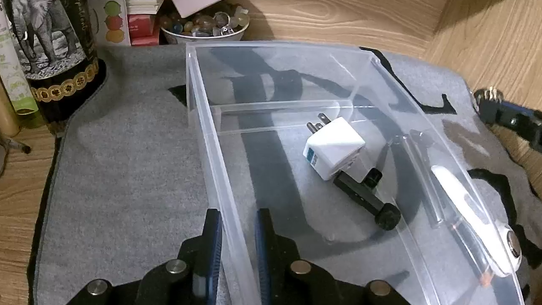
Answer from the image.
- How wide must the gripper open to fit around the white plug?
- ~4.3 cm
